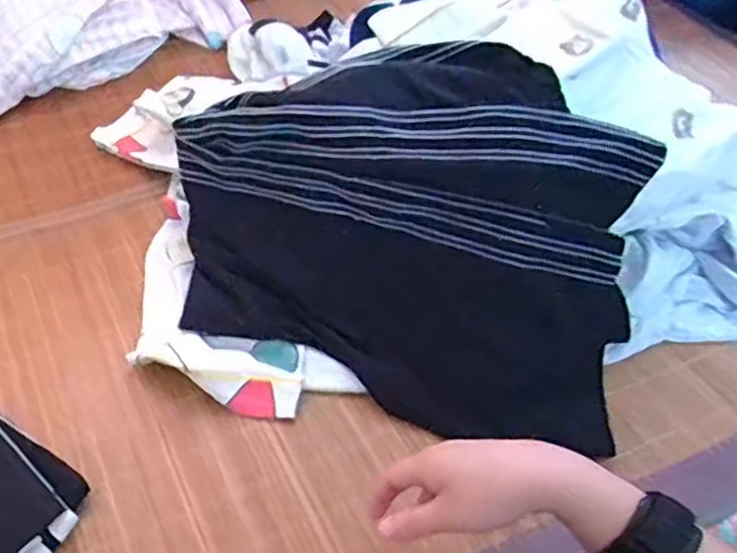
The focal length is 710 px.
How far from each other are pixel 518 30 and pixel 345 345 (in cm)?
35.4

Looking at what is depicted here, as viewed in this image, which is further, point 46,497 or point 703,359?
point 703,359

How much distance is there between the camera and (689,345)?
0.727 m

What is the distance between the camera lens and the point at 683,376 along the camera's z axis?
0.702m

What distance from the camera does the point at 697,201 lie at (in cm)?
76.4

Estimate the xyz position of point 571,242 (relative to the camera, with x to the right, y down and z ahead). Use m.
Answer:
(0.172, -0.028, 0.641)

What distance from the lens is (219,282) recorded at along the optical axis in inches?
26.98

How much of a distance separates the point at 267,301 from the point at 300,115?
7.00 inches

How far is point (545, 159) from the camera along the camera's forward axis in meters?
0.626

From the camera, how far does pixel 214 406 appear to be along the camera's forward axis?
0.627 m

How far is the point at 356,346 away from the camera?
0.665m

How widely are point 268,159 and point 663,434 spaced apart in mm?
438

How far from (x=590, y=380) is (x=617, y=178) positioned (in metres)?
0.180

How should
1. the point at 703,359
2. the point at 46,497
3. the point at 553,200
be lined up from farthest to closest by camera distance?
the point at 703,359, the point at 553,200, the point at 46,497

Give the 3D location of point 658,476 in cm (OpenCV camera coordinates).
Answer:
(24.6, 17.3, 62.8)

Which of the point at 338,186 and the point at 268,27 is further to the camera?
the point at 268,27

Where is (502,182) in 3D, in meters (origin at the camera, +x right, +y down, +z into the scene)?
(0.109, -0.076, 0.614)

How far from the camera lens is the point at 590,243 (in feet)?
2.133

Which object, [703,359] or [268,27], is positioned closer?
[703,359]

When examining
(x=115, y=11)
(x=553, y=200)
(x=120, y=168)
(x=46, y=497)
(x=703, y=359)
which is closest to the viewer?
(x=46, y=497)

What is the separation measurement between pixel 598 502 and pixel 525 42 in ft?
1.578

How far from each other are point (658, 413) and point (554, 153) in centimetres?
25.5

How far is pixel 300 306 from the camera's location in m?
0.676
